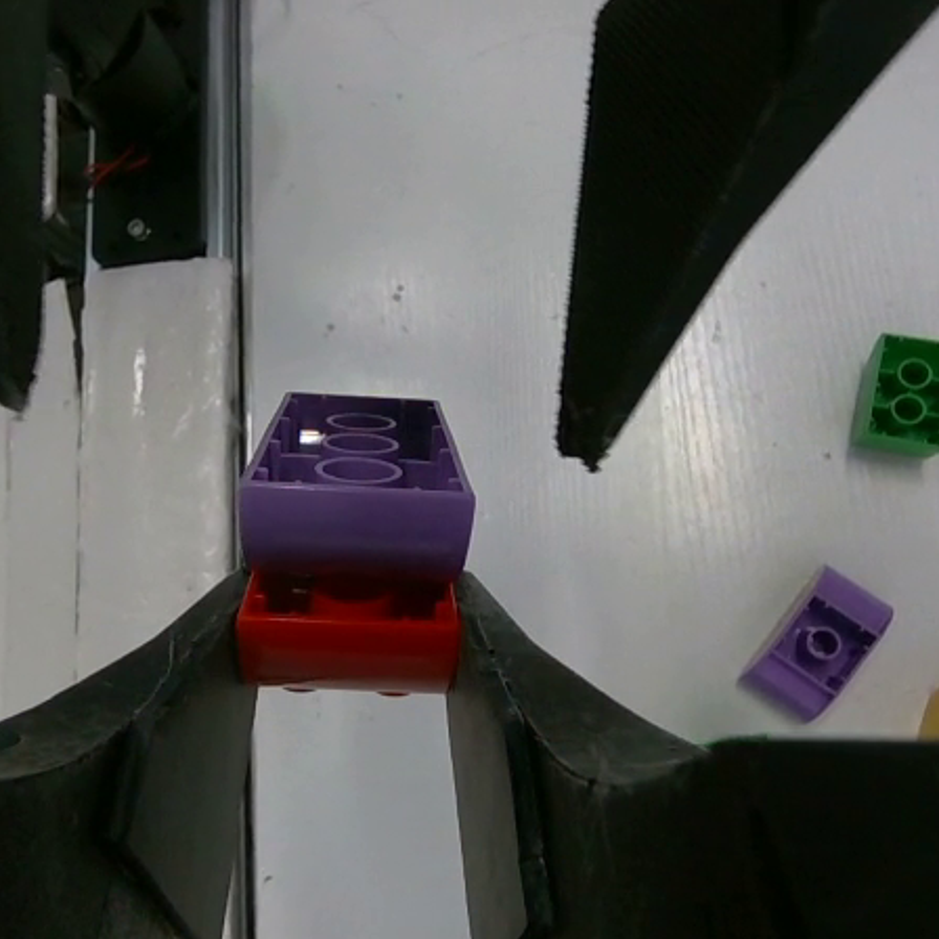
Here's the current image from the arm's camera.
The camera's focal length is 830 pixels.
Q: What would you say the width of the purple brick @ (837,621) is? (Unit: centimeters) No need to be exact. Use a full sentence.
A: To grasp the purple brick @ (837,621), the gripper must open about 3 cm.
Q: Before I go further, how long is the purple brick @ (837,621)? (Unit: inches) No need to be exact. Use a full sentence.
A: Measured end to end, the purple brick @ (837,621) is approximately 2 in.
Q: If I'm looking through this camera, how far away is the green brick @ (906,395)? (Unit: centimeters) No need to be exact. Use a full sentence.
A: The camera is separated from the green brick @ (906,395) by 35 cm.
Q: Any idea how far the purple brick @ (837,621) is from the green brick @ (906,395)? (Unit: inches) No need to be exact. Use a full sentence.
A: The estimated distance from the green brick @ (906,395) to the purple brick @ (837,621) is 4 in.
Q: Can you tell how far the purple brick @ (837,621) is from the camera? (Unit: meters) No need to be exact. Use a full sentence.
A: Looking through the camera, the purple brick @ (837,621) is about 0.34 m away.
